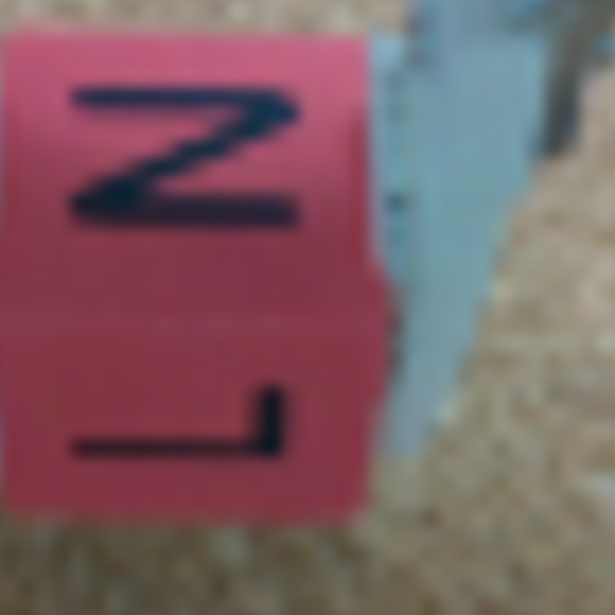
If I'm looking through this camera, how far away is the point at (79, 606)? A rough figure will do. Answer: 243 millimetres.
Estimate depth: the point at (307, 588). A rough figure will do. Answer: 249 millimetres.
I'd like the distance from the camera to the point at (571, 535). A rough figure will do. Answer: 259 millimetres.
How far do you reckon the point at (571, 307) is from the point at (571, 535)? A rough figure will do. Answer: 40 millimetres.
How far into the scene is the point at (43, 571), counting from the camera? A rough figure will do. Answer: 245 millimetres.
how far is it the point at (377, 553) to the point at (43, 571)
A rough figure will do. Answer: 46 millimetres.
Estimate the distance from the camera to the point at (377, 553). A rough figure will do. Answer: 253 millimetres.
